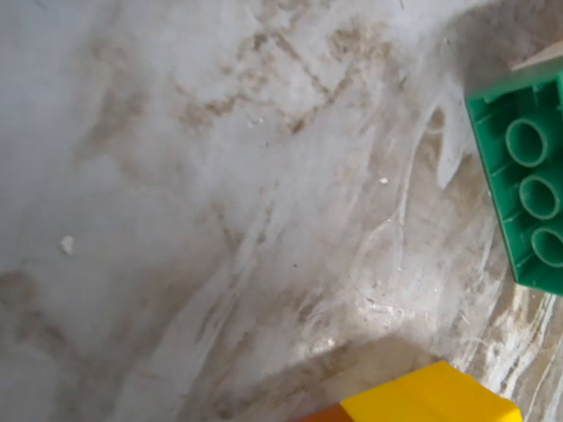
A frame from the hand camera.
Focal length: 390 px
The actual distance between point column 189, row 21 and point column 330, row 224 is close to 5.3 cm.
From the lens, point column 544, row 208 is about 10.6 cm away.
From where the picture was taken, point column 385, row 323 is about 11.1 cm away.
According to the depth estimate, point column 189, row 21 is 9.2 cm from the camera.
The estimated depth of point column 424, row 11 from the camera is 10.8 cm.
